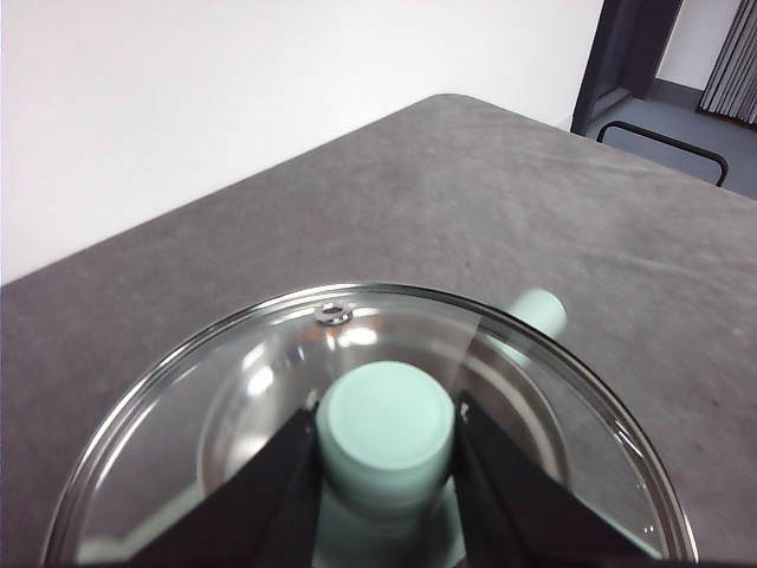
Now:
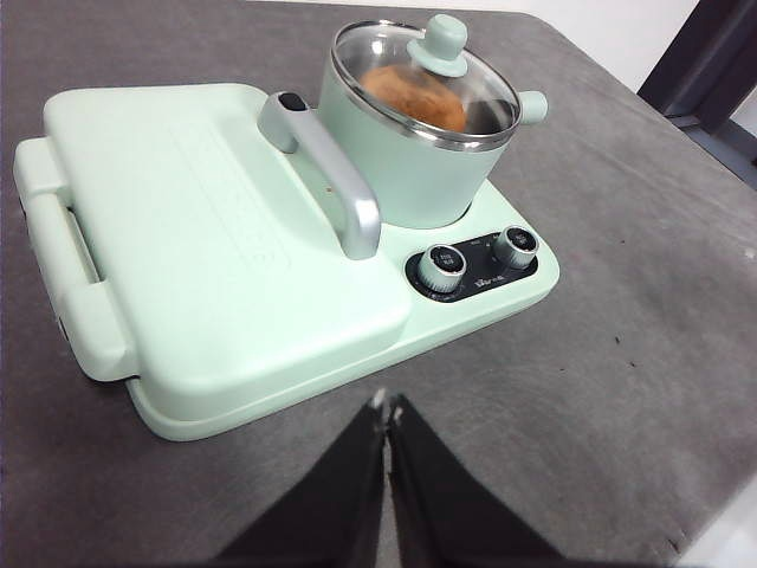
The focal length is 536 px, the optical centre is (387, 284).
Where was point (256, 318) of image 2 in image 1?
out of view
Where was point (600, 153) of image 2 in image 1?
[610, 257]
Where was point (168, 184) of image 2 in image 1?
out of view
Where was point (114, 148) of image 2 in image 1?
out of view
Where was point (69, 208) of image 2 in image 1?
out of view
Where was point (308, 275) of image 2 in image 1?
out of view
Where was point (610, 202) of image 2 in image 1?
[664, 337]
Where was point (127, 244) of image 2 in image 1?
out of view
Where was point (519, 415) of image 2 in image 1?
out of view
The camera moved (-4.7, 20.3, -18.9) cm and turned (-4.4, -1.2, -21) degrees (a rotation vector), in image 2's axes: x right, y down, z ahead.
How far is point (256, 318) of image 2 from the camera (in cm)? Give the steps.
Match in image 1: out of view, so can't triangulate
Estimated depth: about 29.6 cm
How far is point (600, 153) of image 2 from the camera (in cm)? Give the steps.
Match in image 1: (610, 257)
Lens distortion: small
Without the rotation = (610, 257) rotated by (4.4, 1.2, 21) degrees = (626, 301)
Parallax in y = 301 - 153 = 148 px
Pixels from centre = 301 - 284 = 17 px
Depth = (focal length * move down - pixels from centre * move ahead) / parallax = (536 * 20.3 - 17 * (-18.9)) / 148 = (10880.8 - (-321.3)) / 148 = 11202.1 / 148 = 75.7 cm
